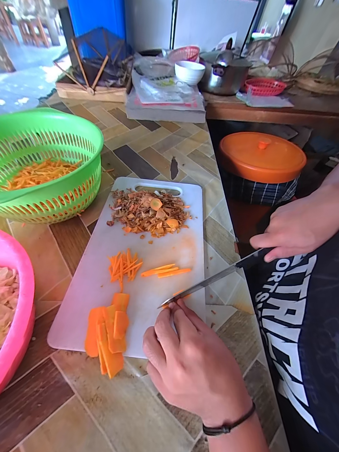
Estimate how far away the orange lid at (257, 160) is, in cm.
69.9
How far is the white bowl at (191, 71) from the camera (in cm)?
72.2
